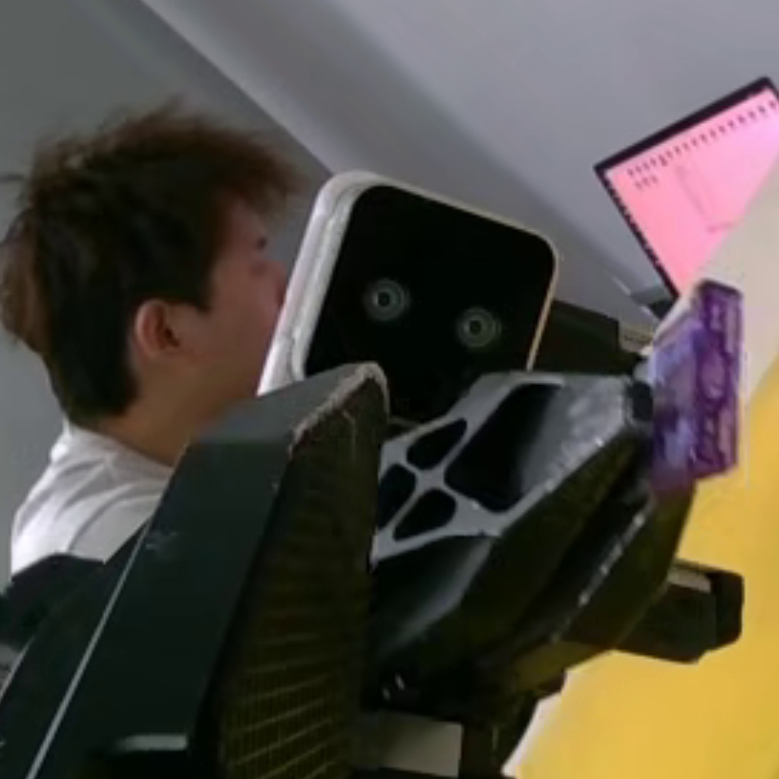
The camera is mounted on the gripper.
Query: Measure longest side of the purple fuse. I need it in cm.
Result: I'd say 1.8 cm.
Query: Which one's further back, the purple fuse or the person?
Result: The person sits farther back.
